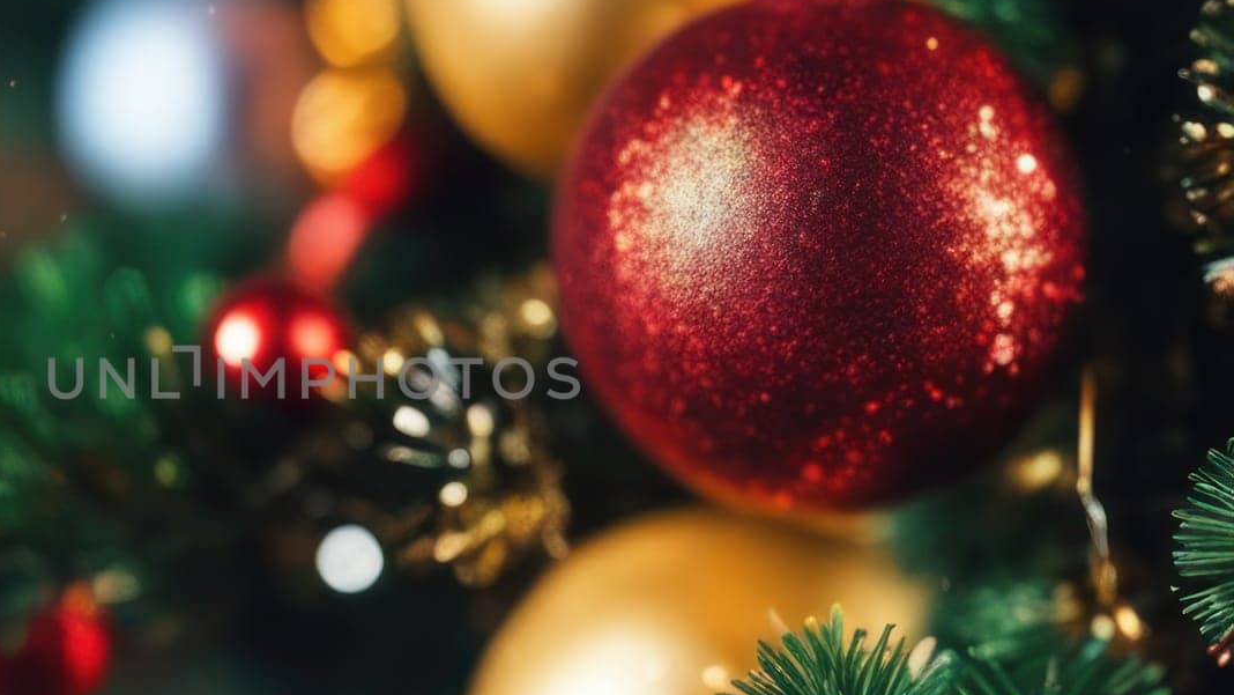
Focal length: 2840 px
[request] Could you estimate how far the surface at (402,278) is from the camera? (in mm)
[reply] Approx. 496 millimeters
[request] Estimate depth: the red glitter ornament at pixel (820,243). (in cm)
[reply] Approx. 33.0 centimeters
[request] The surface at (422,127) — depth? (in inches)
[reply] Approx. 19.6 inches
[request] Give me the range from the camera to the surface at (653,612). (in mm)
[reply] Approx. 381 millimeters
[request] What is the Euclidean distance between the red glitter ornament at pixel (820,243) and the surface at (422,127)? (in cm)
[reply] Approx. 17.5 centimeters
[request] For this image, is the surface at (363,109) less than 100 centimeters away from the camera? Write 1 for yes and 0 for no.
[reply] 1
